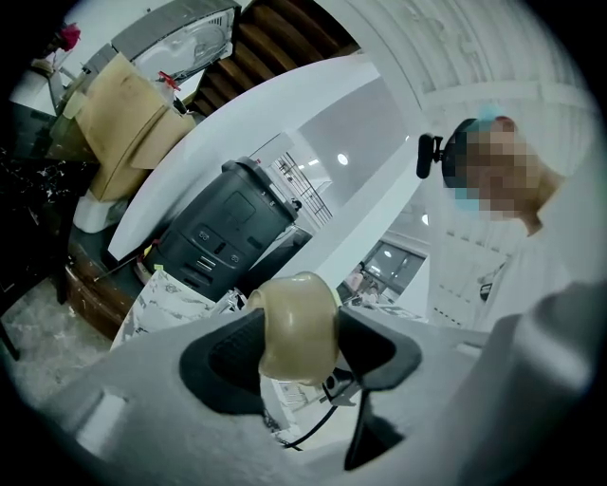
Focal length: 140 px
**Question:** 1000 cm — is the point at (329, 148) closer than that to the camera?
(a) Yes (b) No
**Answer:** (a)

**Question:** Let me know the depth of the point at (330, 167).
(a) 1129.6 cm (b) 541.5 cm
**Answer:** (b)

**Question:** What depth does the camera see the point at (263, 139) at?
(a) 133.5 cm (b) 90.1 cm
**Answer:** (a)

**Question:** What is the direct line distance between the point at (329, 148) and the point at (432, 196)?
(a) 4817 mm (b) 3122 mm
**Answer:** (a)

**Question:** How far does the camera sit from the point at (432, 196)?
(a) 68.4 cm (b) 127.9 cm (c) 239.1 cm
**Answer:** (b)

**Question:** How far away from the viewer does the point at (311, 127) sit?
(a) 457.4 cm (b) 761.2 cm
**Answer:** (a)

